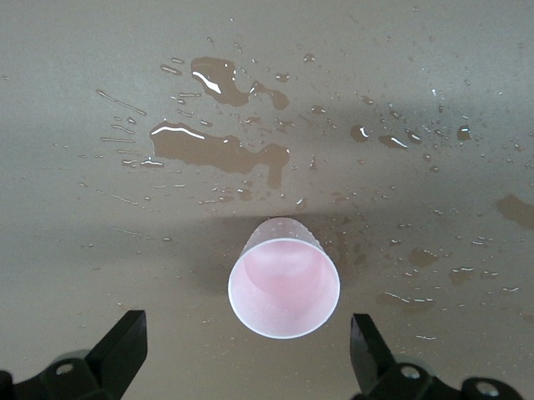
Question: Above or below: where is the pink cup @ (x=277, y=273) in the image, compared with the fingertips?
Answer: above

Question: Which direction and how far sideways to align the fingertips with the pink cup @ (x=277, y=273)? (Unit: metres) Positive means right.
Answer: 0.016

